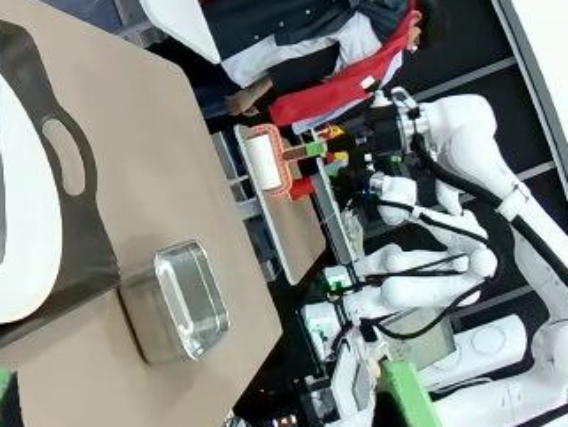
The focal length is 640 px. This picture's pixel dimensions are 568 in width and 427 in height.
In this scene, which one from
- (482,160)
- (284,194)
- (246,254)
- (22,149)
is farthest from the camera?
(284,194)

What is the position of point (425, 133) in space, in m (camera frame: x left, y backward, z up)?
(-0.260, -1.149, 0.143)

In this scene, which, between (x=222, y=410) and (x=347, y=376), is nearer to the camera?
(x=222, y=410)

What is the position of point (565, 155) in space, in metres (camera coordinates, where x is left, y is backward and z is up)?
(-2.090, -4.448, 0.415)

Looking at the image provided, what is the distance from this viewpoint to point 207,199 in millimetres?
1111

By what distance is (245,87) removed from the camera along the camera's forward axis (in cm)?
219.1

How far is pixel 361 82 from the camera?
2127 mm

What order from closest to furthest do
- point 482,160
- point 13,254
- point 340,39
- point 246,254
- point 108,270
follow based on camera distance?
point 13,254 < point 108,270 < point 482,160 < point 246,254 < point 340,39

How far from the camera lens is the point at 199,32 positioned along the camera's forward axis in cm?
162.2

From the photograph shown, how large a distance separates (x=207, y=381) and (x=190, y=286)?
0.130 metres

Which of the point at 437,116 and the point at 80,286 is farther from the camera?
the point at 437,116

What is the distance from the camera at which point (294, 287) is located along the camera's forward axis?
2297 mm

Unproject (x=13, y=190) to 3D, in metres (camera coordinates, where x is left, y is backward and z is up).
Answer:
(0.230, -0.515, 0.019)

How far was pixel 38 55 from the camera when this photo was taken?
2.037 ft

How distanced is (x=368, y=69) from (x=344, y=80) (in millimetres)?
91

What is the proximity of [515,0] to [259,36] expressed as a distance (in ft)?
9.781

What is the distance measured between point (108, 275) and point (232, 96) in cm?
163.2

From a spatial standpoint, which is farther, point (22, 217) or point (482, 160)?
point (482, 160)

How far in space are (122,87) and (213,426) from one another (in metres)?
0.491

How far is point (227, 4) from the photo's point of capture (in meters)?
2.018

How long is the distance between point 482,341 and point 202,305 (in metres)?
4.244

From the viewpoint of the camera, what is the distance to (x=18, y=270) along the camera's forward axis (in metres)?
0.479

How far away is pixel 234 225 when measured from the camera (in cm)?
121.9
